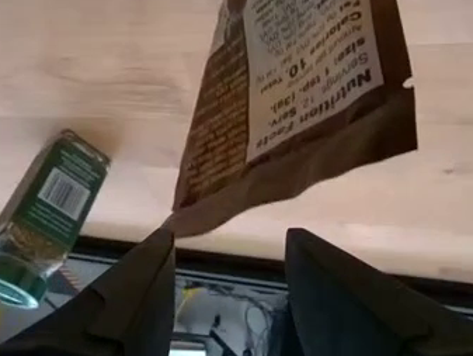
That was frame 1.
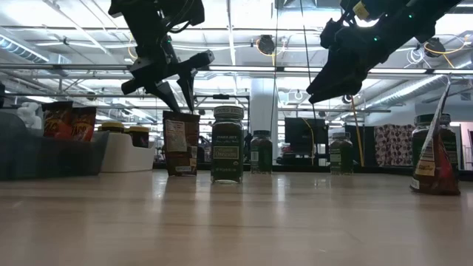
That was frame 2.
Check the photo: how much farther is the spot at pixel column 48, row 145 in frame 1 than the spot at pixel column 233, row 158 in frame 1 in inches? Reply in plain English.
Depth difference is 7.2 inches.
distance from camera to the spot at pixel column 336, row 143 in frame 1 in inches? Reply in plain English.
Its depth is about 3.6 inches.
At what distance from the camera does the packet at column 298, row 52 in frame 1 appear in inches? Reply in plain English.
Roughly 4.4 inches.
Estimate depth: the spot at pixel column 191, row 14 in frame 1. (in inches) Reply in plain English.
The camera is 8.0 inches from the spot at pixel column 191, row 14 in frame 1.
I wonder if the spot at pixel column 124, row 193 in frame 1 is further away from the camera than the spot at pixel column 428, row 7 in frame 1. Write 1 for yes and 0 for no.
1
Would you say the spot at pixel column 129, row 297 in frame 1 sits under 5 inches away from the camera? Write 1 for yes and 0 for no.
1
